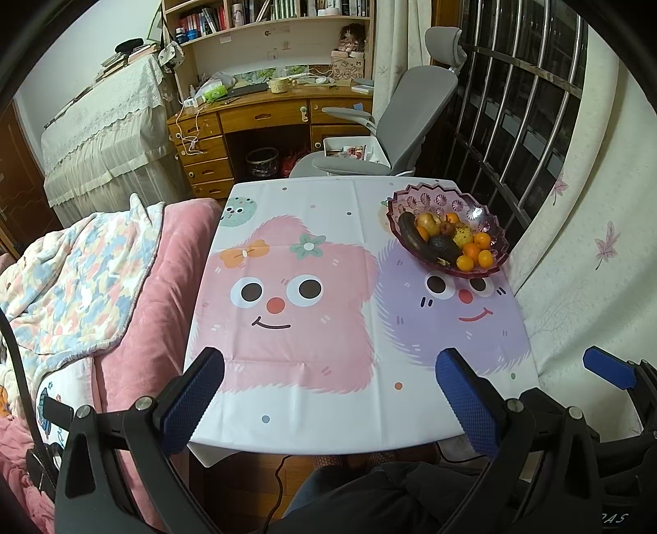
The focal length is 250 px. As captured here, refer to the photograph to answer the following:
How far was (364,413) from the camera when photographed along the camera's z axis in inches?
13.45

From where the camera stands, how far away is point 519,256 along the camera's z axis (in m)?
0.409

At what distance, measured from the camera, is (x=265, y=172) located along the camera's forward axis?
1.577 m

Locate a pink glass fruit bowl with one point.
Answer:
[427, 197]

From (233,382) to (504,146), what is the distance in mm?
899

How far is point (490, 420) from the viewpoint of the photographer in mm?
62

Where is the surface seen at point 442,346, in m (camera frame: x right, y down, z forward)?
(0.200, 0.116, 0.395)

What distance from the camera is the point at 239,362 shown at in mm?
391

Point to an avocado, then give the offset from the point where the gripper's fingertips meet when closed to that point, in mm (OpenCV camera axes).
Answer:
(446, 247), offset (226, -95, 312)

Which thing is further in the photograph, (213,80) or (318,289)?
(213,80)

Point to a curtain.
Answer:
[583,255]

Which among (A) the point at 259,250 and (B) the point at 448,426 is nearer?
(B) the point at 448,426

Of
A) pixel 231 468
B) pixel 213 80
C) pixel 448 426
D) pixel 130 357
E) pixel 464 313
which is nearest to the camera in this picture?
pixel 448 426

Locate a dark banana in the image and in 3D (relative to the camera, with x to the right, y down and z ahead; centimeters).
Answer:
(411, 238), at (14.9, -7.1, 42.8)

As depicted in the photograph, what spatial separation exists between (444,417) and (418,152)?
82.3 centimetres

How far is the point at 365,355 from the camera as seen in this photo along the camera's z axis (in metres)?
0.395

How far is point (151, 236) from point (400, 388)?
0.894 metres

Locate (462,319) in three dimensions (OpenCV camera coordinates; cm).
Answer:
(25.3, 7.6, 42.1)

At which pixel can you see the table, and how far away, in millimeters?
[312, 411], 347 millimeters

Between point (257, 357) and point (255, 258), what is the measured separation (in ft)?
0.690

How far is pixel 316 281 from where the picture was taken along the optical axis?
478mm

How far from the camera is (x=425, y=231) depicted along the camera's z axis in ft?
1.499

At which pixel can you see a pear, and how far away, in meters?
[429, 223], 0.474 meters
